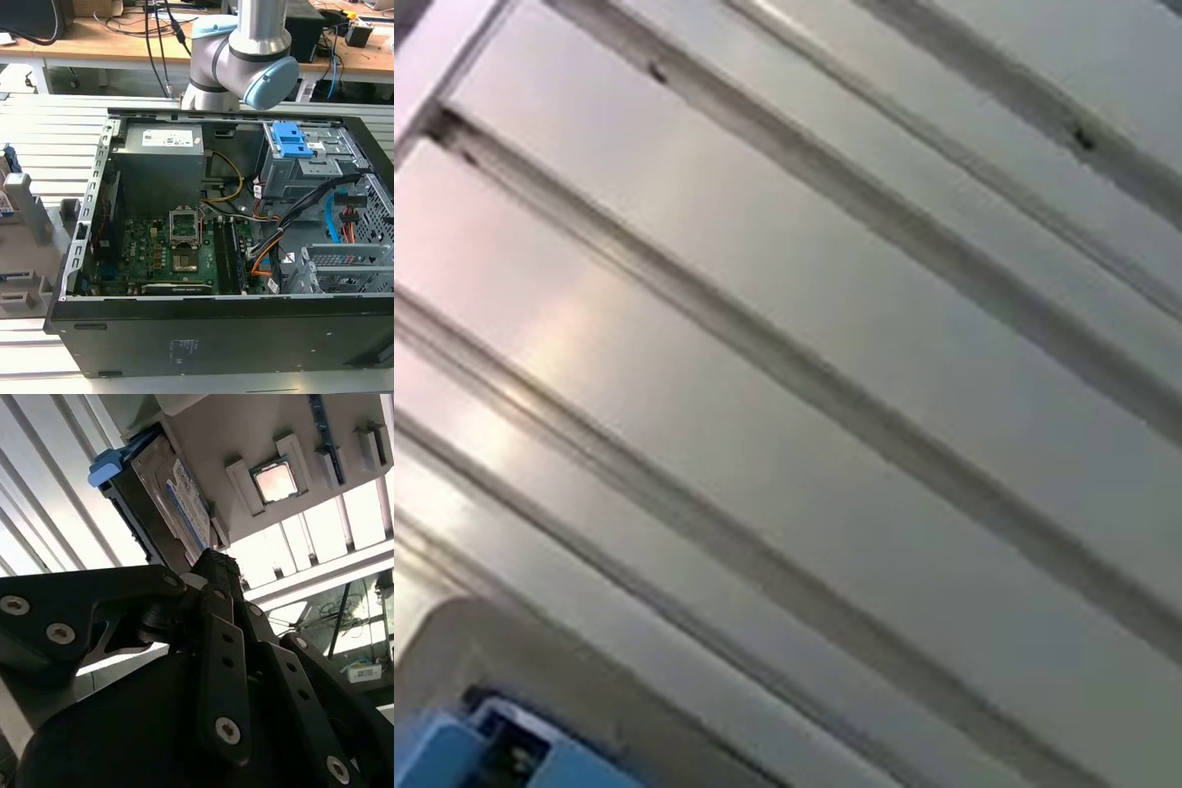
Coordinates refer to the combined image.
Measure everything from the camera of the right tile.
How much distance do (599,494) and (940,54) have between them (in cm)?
12.7

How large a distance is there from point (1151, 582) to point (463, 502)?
15.3cm

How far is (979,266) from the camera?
371 mm

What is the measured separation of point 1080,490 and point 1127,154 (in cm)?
7.7

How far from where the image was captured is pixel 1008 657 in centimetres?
35.5

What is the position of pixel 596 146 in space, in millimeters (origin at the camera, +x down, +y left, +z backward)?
(-54, 43, -362)

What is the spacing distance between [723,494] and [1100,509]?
0.08 meters

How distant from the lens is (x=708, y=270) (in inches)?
14.19

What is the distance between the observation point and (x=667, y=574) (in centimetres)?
34.7

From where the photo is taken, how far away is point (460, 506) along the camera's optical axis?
343mm

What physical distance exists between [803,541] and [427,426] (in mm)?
86

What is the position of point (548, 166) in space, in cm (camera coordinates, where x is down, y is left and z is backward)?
(-5.0, 5.4, -35.9)

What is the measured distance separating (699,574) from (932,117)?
115 mm

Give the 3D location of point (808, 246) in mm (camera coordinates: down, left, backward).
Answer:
(-32, -3, -365)

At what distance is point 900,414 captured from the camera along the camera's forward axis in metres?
0.36

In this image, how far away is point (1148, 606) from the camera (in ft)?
1.19

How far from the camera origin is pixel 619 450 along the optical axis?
13.83 inches

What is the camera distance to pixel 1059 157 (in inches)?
14.90
